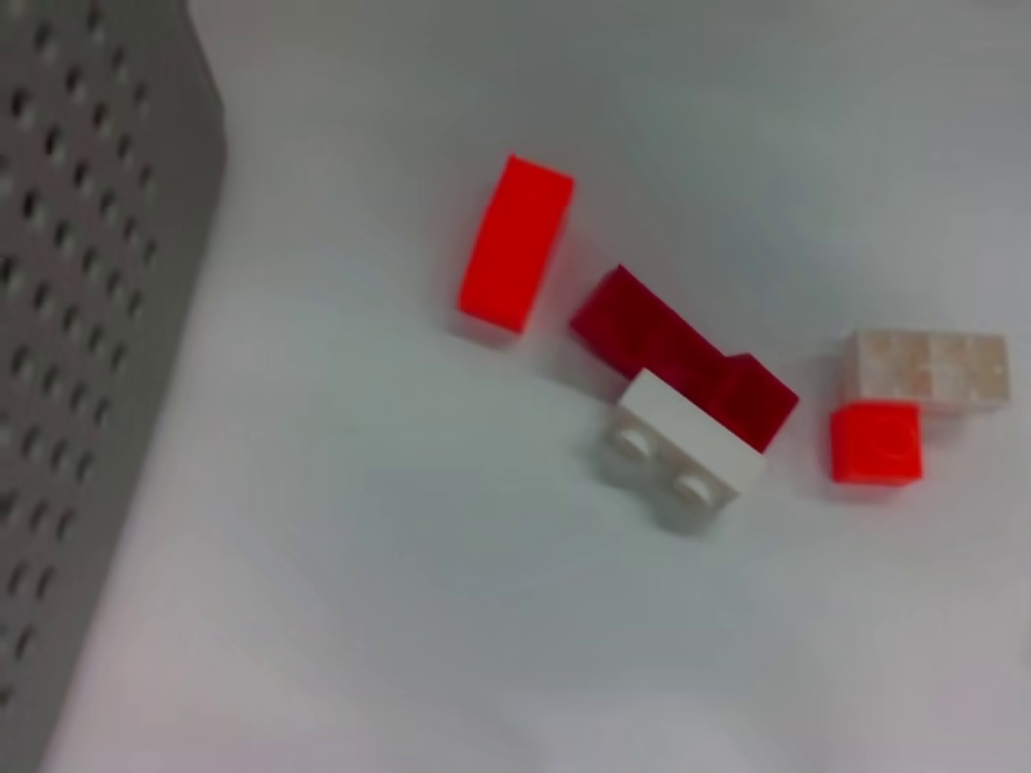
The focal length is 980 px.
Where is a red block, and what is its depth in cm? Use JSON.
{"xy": [524, 216], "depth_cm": 21.1}
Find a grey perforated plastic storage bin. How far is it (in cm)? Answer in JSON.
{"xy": [113, 140], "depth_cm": 16.2}
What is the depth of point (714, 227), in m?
0.229
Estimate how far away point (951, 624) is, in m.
0.208
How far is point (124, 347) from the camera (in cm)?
18.0
